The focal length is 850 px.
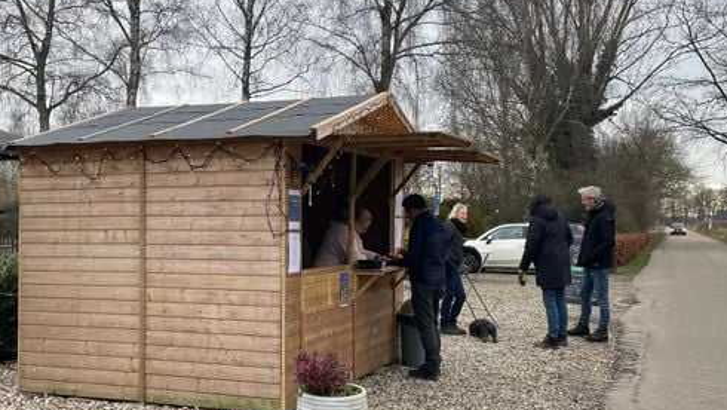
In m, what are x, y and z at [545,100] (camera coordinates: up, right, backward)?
(3.54, 6.11, -29.36)

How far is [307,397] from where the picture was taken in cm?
460

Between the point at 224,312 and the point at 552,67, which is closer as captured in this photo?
the point at 224,312

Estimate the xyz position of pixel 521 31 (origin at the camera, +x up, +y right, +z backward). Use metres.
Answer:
(5.51, 5.00, -27.58)

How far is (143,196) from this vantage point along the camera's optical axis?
6987 millimetres

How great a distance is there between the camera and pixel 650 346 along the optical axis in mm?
11440

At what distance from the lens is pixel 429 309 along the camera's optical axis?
26.8 ft

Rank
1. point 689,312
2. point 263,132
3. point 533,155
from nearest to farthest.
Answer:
1. point 263,132
2. point 689,312
3. point 533,155

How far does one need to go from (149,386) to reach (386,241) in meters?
3.45

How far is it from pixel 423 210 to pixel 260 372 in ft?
8.04

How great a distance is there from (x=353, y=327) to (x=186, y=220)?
206 cm

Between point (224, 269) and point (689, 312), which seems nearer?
point (224, 269)

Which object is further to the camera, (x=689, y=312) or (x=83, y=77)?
(x=83, y=77)

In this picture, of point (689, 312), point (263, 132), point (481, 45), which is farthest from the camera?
point (481, 45)

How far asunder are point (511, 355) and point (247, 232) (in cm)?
470

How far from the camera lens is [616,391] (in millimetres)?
8488

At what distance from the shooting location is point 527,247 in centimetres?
1067

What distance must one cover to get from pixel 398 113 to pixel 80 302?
365 centimetres

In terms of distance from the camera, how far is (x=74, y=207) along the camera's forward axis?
724 centimetres

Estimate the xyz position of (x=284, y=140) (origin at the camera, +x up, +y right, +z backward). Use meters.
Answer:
(0.50, -0.62, -6.52)

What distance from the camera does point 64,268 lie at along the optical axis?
7224mm

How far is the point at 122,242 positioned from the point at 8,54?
65.6ft

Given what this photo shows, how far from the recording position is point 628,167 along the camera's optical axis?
40.8 metres
